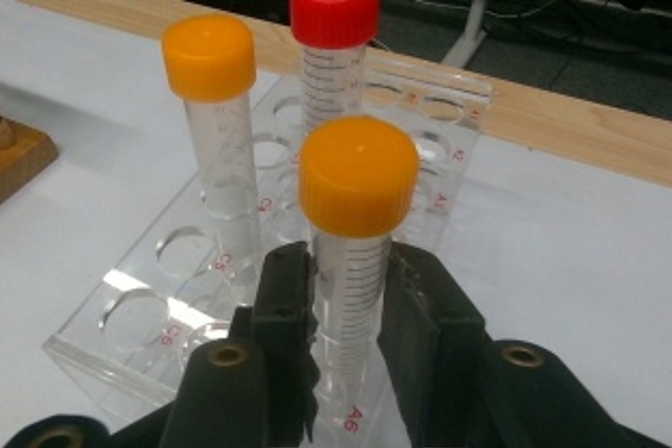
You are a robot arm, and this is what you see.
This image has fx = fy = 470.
Judging by the image, how wide do you think the cap located at (360, 156) is? (in centimeters) Just the number. 1.6
Depth reading at the cap located at (360, 156)? (in centimeters) Just the number. 6.6
